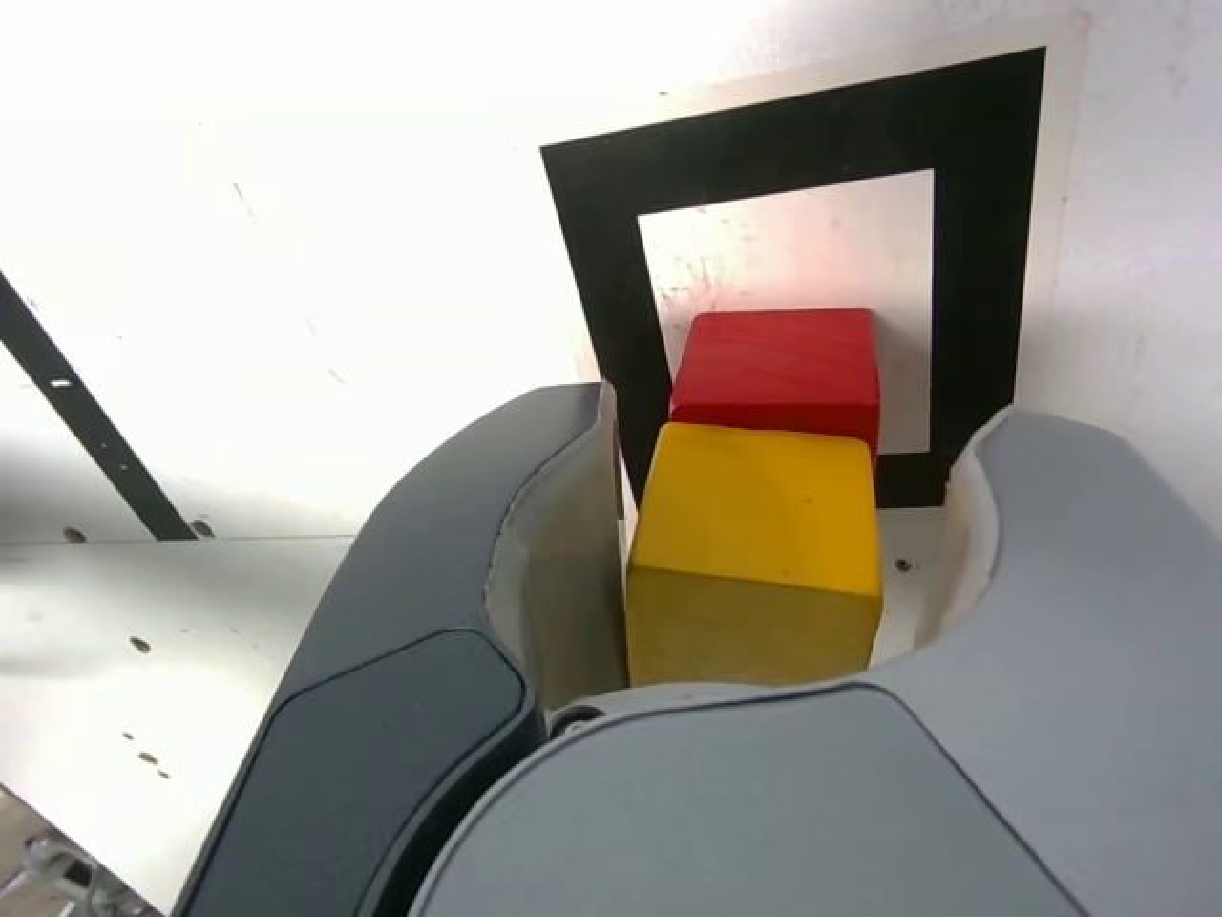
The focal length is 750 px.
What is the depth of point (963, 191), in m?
0.148
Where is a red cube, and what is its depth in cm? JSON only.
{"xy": [778, 373], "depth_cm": 14.9}
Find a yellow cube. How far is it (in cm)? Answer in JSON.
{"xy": [755, 556], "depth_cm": 11.9}
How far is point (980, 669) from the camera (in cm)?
6.2
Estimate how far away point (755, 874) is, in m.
0.050
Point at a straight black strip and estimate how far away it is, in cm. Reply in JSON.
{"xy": [75, 411], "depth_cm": 24.5}
